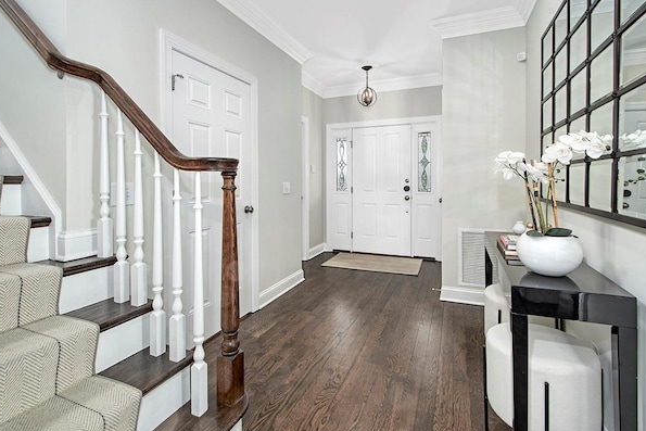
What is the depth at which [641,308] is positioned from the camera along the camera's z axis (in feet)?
3.97

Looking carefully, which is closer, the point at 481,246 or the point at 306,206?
the point at 481,246

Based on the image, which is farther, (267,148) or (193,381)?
(267,148)

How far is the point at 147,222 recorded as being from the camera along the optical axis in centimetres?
210

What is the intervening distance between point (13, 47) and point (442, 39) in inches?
130

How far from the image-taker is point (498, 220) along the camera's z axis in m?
3.24

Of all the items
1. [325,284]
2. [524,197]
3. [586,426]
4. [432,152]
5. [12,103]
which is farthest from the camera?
[432,152]

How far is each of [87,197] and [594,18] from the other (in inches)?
99.6

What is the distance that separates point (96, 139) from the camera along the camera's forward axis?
1.76 m

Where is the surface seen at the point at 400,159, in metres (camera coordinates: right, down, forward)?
(1.18, -0.86, 5.30)

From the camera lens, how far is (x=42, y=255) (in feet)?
5.23

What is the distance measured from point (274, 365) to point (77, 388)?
126cm

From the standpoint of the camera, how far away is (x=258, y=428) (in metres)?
1.71

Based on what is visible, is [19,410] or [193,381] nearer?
[19,410]

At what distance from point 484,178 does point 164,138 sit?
2846 millimetres

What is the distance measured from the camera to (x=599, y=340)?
1.53 metres

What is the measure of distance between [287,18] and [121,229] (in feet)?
8.41

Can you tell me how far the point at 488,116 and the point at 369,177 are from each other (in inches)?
96.9

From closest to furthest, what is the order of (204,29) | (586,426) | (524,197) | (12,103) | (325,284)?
(586,426), (12,103), (204,29), (524,197), (325,284)

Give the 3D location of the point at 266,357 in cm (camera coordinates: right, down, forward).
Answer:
(-38, 97, 239)

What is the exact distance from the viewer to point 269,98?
135 inches

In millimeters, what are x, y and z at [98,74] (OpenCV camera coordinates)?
(-995, -626, 1567)

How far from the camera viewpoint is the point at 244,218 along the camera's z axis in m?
3.13
